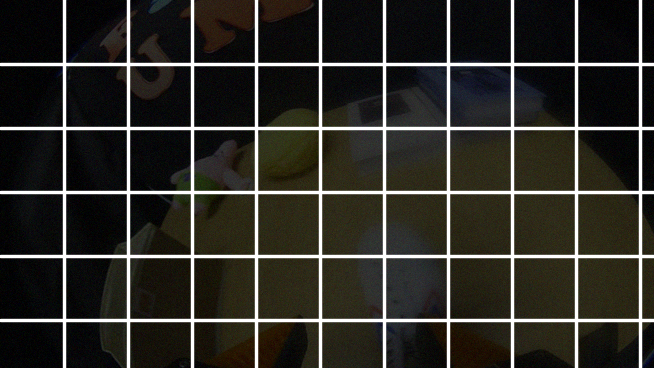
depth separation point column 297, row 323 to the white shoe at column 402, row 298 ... 2.3 inches
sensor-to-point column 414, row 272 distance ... 7.7 inches
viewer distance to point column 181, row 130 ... 31.8 inches
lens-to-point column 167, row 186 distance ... 40.6 inches
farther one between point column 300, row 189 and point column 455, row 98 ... Point column 300, row 189
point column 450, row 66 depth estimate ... 17.8 inches
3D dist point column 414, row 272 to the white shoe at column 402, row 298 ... 1.2 inches
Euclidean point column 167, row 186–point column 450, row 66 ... 50.3 inches
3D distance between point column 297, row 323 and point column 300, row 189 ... 13.9 inches
